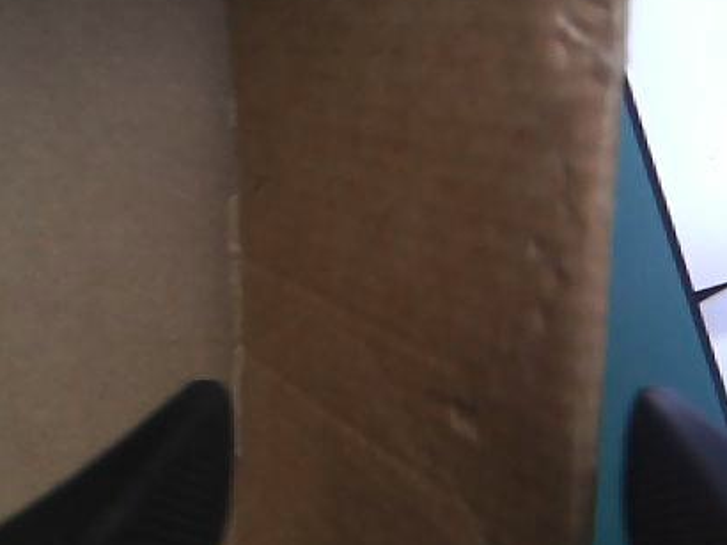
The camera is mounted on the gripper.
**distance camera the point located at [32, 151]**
9.3 inches

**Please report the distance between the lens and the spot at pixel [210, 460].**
4.5 inches

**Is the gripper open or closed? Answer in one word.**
Open

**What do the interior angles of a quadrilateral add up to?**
360 degrees

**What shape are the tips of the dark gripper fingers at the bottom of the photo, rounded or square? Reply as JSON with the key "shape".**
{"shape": "rounded"}

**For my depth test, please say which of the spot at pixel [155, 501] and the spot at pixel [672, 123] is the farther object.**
the spot at pixel [672, 123]

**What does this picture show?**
A close-up view of a brown cardboard box between two dark, blurry gripper fingers, with a teal surface and a pale area with dark lines at the right.

